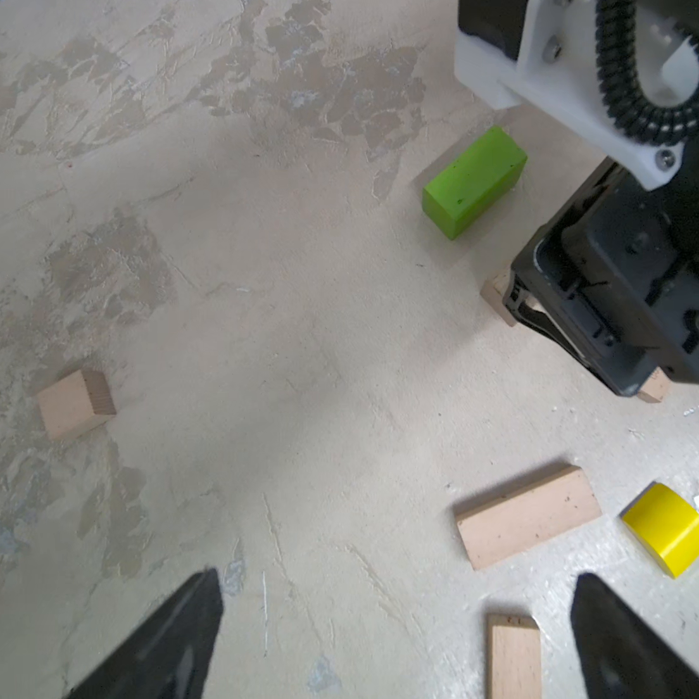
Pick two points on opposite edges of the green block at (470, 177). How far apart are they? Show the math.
Actual size: about 3.4 cm
Opposite edges: (454, 160), (493, 202)
Size in the image = sqrt((493 - 454)^2 + (202 - 160)^2) = 57 px
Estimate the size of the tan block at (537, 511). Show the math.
Actual size: about 7.4 cm
Opposite edges: (464, 544), (590, 488)
Size in the image = sqrt((590 - 464)^2 + (544 - 488)^2) = 138 px
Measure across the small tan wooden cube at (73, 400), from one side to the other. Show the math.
Actual size: about 3.3 cm
Opposite edges: (62, 378), (88, 430)
Size in the image = sqrt((88 - 62)^2 + (430 - 378)^2) = 58 px
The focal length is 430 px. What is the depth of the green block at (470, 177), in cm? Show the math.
Distance from the camera = focal length * actual size / size in the image = 430 * 3.4 / 57 = 25.6 cm
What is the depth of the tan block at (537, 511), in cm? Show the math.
Distance from the camera = focal length * actual size / size in the image = 430 * 7.4 / 138 = 23.1 cm
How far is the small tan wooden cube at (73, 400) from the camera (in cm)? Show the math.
Distance from the camera = focal length * actual size / size in the image = 430 * 3.3 / 58 = 24.5 cm
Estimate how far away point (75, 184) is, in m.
0.309
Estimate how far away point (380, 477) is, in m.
0.252
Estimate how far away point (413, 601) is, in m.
0.237
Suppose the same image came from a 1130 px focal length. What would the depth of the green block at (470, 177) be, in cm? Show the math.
Distance from the camera = focal length * actual size / size in the image = 1130 * 3.4 / 57 = 67.4 cm
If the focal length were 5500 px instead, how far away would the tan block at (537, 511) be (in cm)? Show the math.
Distance from the camera = focal length * actual size / size in the image = 5500 * 7.4 / 138 = 294.9 cm
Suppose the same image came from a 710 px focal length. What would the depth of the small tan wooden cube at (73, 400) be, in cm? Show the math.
Distance from the camera = focal length * actual size / size in the image = 710 * 3.3 / 58 = 40.4 cm
